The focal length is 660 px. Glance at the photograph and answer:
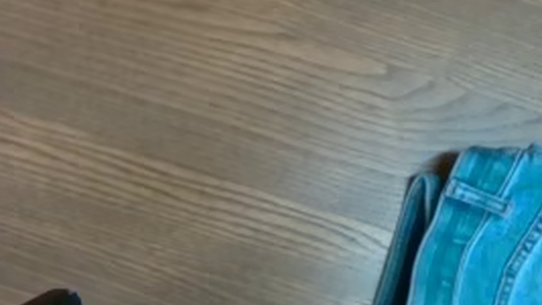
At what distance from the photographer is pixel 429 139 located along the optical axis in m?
0.503

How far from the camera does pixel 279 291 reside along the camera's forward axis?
1.619ft

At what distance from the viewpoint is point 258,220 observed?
1.644 ft

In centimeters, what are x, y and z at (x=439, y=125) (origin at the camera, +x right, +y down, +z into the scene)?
(13.2, -2.1, 50.4)

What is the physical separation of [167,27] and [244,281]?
200mm

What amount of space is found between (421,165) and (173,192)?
0.184m

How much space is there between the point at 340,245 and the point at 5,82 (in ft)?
0.890

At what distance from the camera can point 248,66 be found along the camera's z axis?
51.8 centimetres

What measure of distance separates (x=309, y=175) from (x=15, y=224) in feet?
0.677

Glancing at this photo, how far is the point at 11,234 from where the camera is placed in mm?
509

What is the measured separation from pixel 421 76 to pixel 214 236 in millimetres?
198

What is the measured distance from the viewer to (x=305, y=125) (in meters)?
0.510

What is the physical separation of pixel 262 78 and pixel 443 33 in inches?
5.84

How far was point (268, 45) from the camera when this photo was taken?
0.519 meters

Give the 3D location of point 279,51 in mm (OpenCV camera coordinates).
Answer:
(8, -78, 518)

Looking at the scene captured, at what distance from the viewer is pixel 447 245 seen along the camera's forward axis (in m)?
0.473

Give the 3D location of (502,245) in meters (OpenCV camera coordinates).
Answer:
(0.169, 0.069, 0.469)

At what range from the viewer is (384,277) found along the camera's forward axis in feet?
1.611
